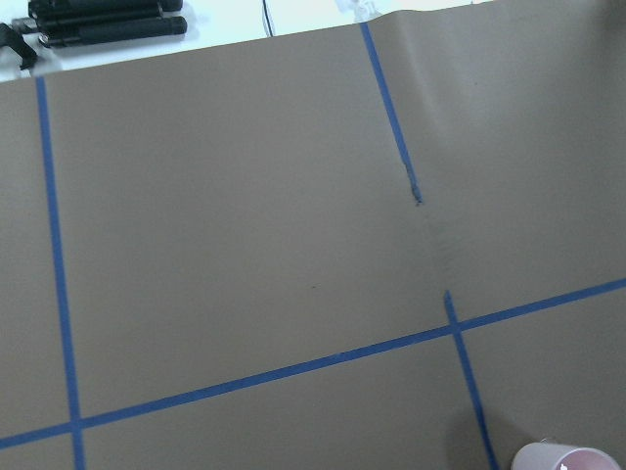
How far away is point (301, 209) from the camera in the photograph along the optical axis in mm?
521

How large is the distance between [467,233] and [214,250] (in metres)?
0.290

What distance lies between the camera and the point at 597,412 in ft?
1.623

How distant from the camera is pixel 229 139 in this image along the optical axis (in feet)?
1.753

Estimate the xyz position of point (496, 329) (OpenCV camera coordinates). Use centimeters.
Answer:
(20.4, 10.2, 50.7)

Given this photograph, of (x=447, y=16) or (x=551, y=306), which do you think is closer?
(x=551, y=306)

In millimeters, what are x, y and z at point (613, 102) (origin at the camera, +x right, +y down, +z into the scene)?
(391, -176, 590)

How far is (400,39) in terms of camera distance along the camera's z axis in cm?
58.5

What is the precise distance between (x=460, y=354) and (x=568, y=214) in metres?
0.221

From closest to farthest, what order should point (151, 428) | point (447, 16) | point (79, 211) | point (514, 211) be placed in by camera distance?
point (151, 428)
point (79, 211)
point (514, 211)
point (447, 16)

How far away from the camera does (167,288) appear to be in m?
0.487

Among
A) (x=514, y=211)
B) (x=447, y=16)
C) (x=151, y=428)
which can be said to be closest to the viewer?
(x=151, y=428)

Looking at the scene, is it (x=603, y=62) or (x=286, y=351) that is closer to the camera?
(x=286, y=351)

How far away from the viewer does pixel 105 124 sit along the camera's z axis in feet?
1.724

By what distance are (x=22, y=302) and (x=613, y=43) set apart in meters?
0.795

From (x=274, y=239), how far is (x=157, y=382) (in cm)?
19.1

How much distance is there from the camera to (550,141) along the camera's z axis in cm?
57.0

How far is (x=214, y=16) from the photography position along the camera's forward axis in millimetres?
662

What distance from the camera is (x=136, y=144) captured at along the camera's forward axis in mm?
523

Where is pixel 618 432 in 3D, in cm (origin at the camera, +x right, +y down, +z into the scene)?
(33.2, 21.2, 49.2)

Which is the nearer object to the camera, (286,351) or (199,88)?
(286,351)

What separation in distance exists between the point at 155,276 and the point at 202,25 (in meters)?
0.386

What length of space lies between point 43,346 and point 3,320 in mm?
50
